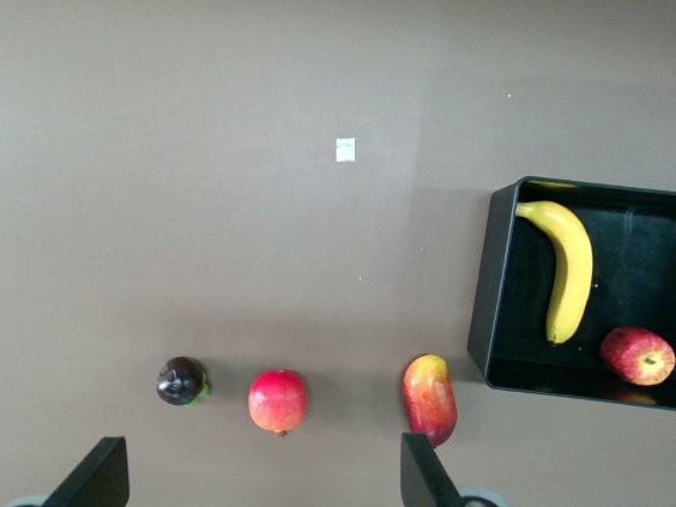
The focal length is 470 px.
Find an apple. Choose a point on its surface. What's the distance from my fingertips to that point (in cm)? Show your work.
Where the fingertips would meet: pixel (267, 445), depth: about 16.4 cm
Apple: pixel (637, 357), depth: about 56.7 cm
Forward = object depth - fingertip depth = 56.7 - 16.4 = 40.3 cm
Right of the fingertips: about 43.0 cm
Down from the fingertips: about 4.6 cm
Total distance = sqrt(forward^2 + right^2 + down^2) = sqrt(40.3^2 + 43.0^2 + 4.6^2) = 59.1 cm
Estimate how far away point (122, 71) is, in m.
0.605
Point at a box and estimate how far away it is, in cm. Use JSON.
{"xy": [487, 291], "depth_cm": 56.6}
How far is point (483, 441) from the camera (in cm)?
63.8
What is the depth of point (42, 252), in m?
0.640
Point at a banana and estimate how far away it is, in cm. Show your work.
Position in the image: (565, 265)
Edges: (546, 201), (578, 327)
Span in the image = sqrt((578 - 546)^2 + (327 - 201)^2) = 130 px
True span: about 16.5 cm
Distance = focal length * true span / span in the image = 470 * 16.5 / 130 = 59.7 cm
